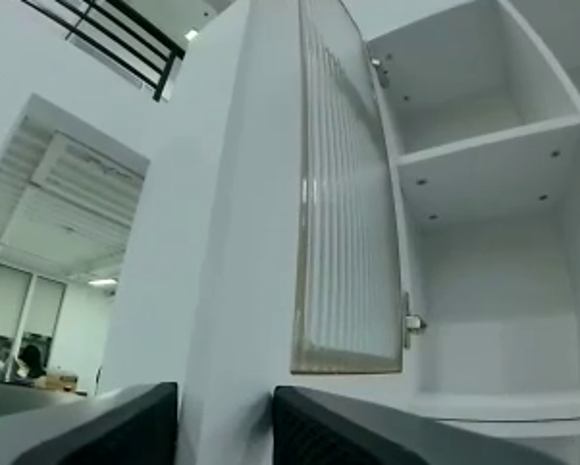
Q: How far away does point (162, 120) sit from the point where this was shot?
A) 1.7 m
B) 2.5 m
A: A
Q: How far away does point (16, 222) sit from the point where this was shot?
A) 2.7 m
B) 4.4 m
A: A
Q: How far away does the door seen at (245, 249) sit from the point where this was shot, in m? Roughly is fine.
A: 0.1 m
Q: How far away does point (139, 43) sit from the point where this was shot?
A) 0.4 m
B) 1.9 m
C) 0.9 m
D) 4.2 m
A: B
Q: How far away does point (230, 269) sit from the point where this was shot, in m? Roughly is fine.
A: 0.1 m
